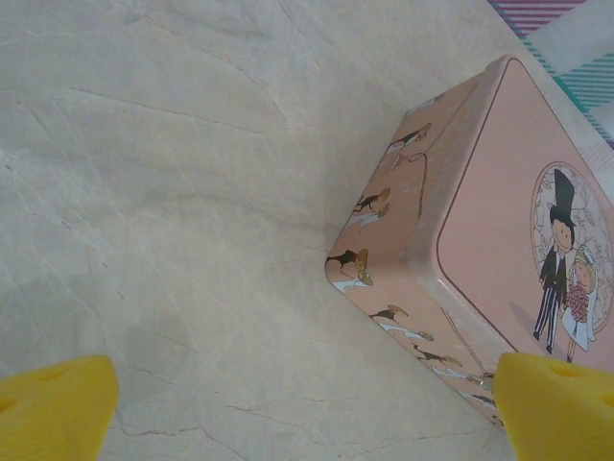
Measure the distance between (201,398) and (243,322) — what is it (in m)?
0.042

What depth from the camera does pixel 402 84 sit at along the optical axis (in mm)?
311

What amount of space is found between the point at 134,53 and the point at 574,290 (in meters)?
0.295

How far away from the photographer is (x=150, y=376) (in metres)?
0.176

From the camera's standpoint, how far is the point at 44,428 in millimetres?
68

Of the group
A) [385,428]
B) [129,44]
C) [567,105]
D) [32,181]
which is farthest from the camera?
[567,105]

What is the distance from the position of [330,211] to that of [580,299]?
17.2 centimetres

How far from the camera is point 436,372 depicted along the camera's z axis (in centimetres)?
27.5

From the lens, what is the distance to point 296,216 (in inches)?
9.23

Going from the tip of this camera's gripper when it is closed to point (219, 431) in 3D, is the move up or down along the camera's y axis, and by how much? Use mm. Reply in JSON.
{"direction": "down", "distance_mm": 66}

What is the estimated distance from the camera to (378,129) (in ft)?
0.942

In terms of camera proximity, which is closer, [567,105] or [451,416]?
[451,416]

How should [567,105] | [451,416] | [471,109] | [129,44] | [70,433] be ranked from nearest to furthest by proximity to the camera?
[70,433]
[129,44]
[471,109]
[451,416]
[567,105]

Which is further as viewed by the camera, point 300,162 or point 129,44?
point 300,162

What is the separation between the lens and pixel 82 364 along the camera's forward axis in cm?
8.3

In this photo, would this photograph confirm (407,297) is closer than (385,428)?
Yes

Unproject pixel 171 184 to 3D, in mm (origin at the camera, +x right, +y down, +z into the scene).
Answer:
(-67, -24, 195)

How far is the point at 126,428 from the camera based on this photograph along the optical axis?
16.7cm

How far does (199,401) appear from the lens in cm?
18.6

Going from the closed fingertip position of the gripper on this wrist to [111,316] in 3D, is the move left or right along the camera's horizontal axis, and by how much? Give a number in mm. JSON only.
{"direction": "left", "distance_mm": 88}

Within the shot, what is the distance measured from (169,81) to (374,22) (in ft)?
0.616

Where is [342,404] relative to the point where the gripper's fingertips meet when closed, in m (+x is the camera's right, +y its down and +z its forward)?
(0.024, 0.072, 0.139)

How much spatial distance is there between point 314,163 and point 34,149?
0.152 m

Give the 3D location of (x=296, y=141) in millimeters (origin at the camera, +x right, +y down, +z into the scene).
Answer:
(-3, -58, 243)

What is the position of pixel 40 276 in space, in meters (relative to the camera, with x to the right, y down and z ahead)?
(-0.111, 0.019, 0.159)

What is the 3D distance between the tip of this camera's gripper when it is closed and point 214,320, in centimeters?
11.4

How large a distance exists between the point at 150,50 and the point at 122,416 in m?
0.182
